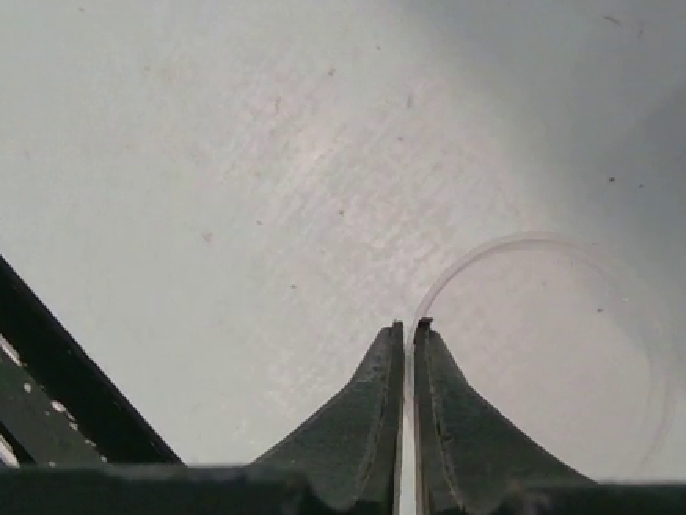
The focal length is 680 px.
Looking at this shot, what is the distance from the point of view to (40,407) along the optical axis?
1.026 ft

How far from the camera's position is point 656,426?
0.186 m

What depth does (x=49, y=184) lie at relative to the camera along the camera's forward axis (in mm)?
274

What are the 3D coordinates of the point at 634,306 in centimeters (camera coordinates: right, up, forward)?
(8.1, -1.4, 18.0)

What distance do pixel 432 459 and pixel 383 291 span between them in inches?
5.37

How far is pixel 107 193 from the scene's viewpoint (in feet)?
0.855

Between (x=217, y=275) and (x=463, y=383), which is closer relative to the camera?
(x=463, y=383)

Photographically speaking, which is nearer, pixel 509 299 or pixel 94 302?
pixel 509 299

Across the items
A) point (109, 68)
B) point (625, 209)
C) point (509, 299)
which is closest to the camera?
point (625, 209)

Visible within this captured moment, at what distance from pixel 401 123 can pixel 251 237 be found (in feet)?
0.224

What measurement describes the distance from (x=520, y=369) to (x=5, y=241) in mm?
217

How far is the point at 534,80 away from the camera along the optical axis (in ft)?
0.581

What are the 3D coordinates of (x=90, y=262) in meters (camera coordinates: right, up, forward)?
(-0.097, -0.002, 0.275)

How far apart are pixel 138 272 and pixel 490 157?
5.66 inches

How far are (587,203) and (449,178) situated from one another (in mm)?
40

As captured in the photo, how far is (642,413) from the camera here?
0.611ft

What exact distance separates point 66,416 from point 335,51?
8.02 inches

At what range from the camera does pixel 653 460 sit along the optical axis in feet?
0.618

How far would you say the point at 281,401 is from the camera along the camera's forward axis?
248 millimetres

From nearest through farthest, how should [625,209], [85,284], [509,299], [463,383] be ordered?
[463,383] < [625,209] < [509,299] < [85,284]

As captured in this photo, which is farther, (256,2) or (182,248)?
(182,248)

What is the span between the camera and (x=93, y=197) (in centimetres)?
26.4

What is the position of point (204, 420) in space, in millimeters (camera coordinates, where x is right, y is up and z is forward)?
(-53, -63, 269)
